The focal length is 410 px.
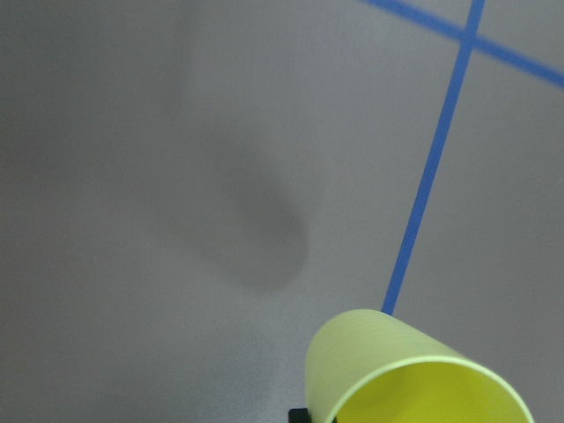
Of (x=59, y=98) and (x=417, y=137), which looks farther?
(x=417, y=137)

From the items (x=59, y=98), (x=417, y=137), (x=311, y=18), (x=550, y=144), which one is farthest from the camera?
(x=550, y=144)

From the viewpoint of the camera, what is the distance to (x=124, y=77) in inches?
9.29

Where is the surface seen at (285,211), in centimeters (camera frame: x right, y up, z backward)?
(0.2, 0.1, -26.8)

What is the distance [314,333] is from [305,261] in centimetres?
5.3

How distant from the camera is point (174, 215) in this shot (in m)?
0.251

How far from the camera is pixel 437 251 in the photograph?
299 millimetres

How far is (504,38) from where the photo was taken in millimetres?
290

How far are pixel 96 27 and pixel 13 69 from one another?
5.0 cm

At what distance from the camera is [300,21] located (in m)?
0.256

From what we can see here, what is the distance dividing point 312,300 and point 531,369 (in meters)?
0.205

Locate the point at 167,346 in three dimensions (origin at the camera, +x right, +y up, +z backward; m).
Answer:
(-0.073, -0.084, -0.260)

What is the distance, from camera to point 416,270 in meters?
0.297

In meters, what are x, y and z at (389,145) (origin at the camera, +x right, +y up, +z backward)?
(0.073, 0.047, -0.280)

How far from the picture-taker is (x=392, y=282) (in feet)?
0.963

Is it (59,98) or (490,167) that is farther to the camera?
(490,167)

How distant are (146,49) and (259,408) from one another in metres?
0.241

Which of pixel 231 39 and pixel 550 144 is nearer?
pixel 231 39

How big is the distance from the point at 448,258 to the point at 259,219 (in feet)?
0.478

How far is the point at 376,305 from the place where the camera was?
29.3 centimetres

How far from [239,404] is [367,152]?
0.191 m

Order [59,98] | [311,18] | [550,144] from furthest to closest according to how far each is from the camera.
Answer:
[550,144] > [311,18] > [59,98]

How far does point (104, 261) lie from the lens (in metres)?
0.244
